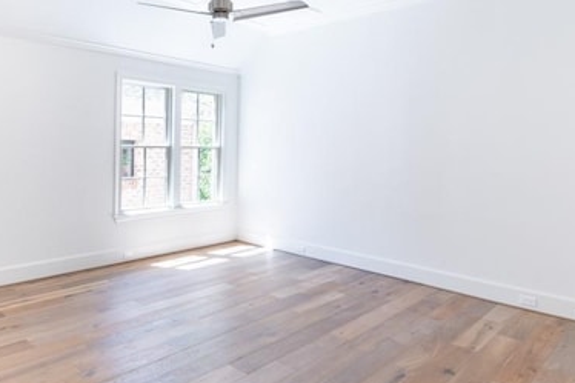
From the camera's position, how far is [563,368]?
3375 mm

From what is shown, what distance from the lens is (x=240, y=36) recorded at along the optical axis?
5.62 metres

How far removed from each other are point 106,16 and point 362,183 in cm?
342

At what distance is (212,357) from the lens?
10.0 ft

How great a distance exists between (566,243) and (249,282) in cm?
284

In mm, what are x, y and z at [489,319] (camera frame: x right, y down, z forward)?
(1659, 1059, 4166)

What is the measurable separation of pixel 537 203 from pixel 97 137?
442 cm

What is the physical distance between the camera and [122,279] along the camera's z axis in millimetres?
4545

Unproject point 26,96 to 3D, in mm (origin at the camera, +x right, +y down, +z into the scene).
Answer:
(-2688, -978, 4064)

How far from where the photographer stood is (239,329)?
353cm

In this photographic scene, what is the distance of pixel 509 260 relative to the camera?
452cm

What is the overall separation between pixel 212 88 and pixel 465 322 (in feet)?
13.4

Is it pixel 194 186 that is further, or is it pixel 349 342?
pixel 194 186

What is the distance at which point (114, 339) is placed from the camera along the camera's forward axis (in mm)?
3184

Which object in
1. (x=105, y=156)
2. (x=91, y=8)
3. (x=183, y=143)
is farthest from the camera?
(x=183, y=143)

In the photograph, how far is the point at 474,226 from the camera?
4.67 m

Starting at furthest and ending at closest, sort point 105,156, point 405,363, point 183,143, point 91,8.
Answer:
point 183,143
point 105,156
point 91,8
point 405,363

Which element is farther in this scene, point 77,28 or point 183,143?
point 183,143

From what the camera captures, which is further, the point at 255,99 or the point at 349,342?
the point at 255,99

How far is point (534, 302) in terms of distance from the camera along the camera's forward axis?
14.5 ft

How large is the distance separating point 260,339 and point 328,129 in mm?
2941

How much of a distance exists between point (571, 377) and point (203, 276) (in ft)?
10.3

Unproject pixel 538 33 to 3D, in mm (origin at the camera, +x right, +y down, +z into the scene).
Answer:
(2164, -1414, 4188)
